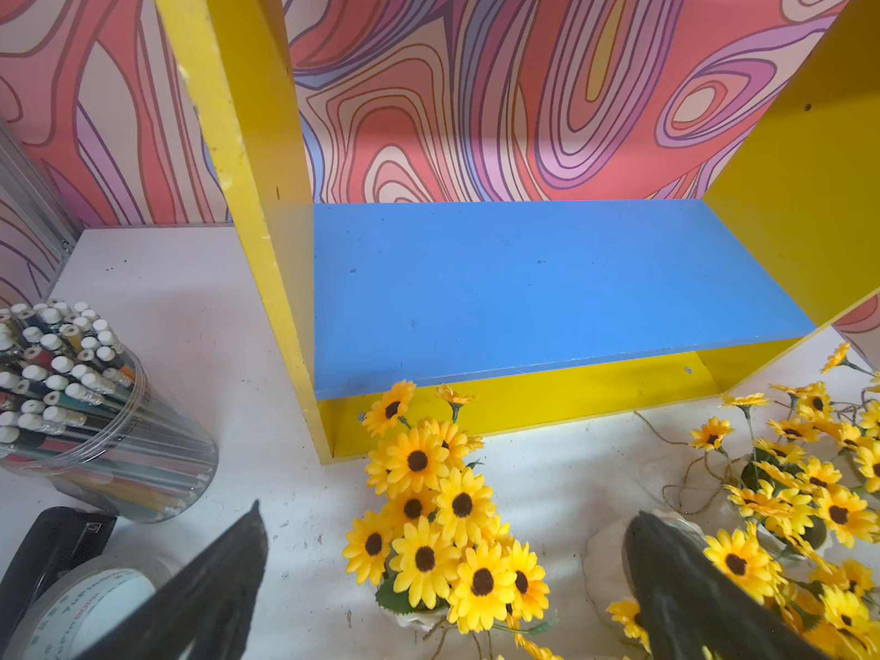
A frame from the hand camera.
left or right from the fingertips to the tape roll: Left
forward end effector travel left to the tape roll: 104 millimeters
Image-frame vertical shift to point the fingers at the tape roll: Down
